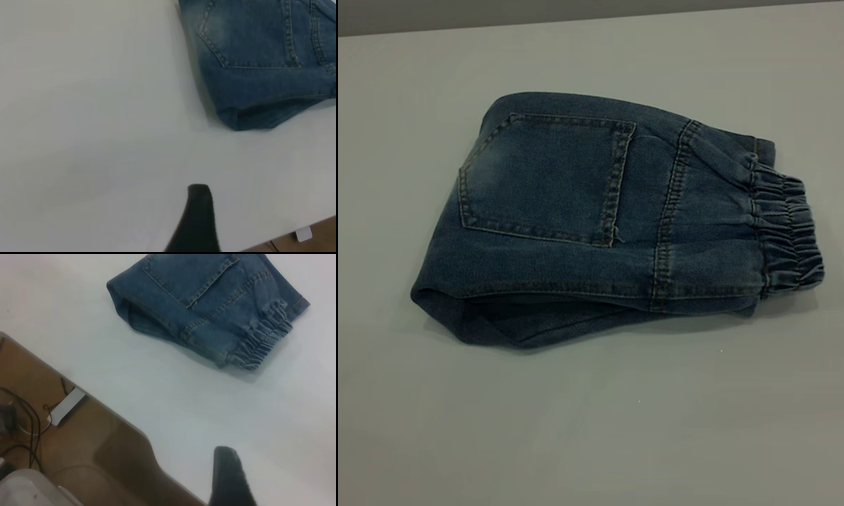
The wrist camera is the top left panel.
Q1. distance from camera to the spot at (307,7)?
A1. 53 cm

Q2. Which is farther out, the spot at (91,220) or the spot at (322,95)?
A2. The spot at (322,95)

Q3. Which would the camera see as farther away: the spot at (18,4) or the spot at (49,192)?
A3. The spot at (18,4)

Q4. Tell me the distance from the viewpoint to the spot at (290,183).
A4. 47 cm

Q5. What distance is there between the spot at (290,183) and the spot at (18,4)?
A5. 47 cm

Q6. the depth at the spot at (153,183)?
A6. 44 cm

Q7. Length of the straight line joining the spot at (307,7) and the spot at (91,220)?
A7. 43 cm

Q8. How much is the distance from the spot at (153,183) to the spot at (322,95)?
A8. 27 cm

